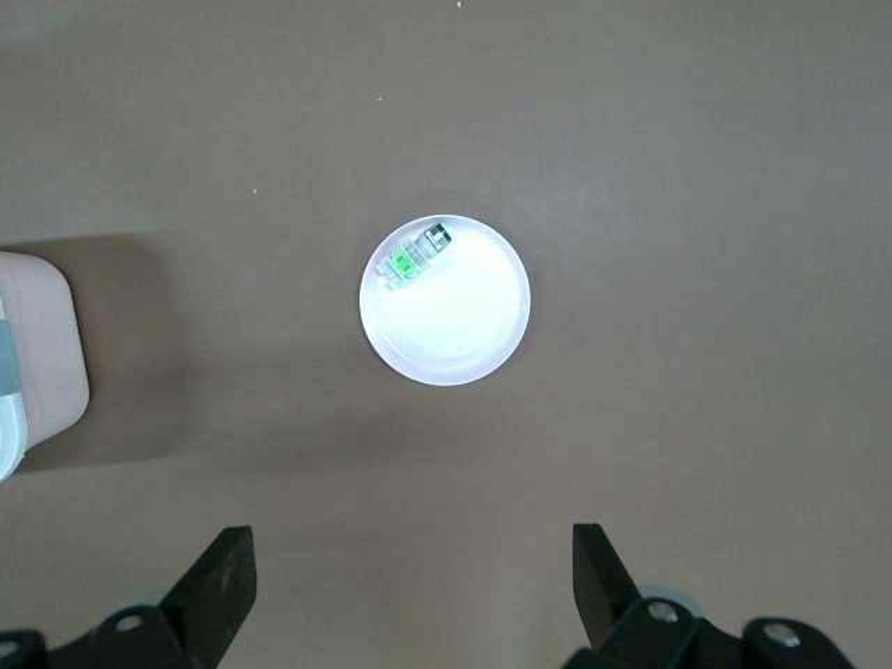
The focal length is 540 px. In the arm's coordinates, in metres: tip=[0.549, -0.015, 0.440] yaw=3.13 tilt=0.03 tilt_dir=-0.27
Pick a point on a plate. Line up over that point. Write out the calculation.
Plate: at (448, 328)
Where the gripper would land: (445, 347)
Error right in the picture ≈ 0.004 m
Error up in the picture ≈ 0.021 m
Picture right, in the arm's axes = (cos(yaw), sin(yaw)) = (cos(3.13), sin(3.13)) = (-1.000, 0.012)
Picture up, in the arm's axes = (-sin(yaw), cos(yaw)) = (-0.012, -1.000)
Move = error right * picture right + error up * picture up = 0.004 * (-1.000, 0.012) + 0.021 * (-0.012, -1.000) = (-0.004, -0.021) m
Goal = tip + move = (0.549, -0.015) + (-0.004, -0.021) = (0.545, -0.036) m
Length of the move = sqrt((-0.004)^2 + (-0.021)^2) = 0.021 m
Lined up before moving (within 0.02 m)? 0.021 >= 0.02, so no
